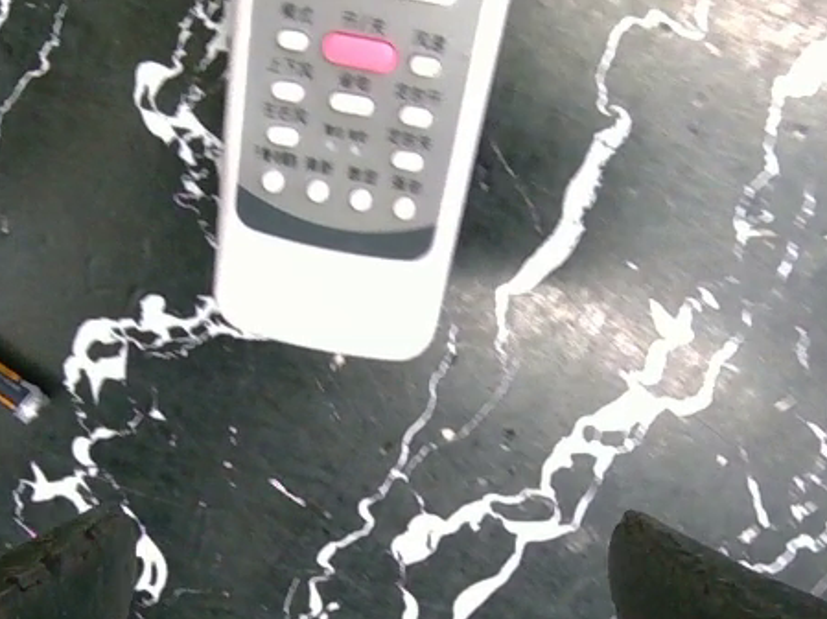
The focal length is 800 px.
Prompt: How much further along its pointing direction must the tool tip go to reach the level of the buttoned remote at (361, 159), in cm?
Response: That'd be 7.0 cm.

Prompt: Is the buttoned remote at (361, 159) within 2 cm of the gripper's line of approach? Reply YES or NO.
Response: NO.

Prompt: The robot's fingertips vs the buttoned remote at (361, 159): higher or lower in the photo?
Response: In the photo, the robot's fingertips appear lower than the buttoned remote at (361, 159).

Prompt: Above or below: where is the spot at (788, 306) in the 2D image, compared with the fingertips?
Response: In the 2D image, the spot at (788, 306) is above the fingertips.

